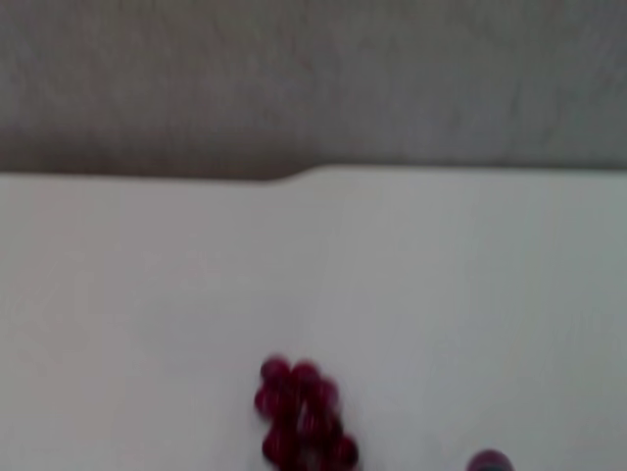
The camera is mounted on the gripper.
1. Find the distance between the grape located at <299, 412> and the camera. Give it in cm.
33 centimetres
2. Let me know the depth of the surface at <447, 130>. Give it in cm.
47 centimetres
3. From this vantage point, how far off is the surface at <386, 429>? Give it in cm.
33 centimetres
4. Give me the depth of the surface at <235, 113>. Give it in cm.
50 centimetres
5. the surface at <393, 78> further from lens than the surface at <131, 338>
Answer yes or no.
yes
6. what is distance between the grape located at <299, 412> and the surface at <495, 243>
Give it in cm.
18 centimetres
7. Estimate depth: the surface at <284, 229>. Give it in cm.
45 centimetres
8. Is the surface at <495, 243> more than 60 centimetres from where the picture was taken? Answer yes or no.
no
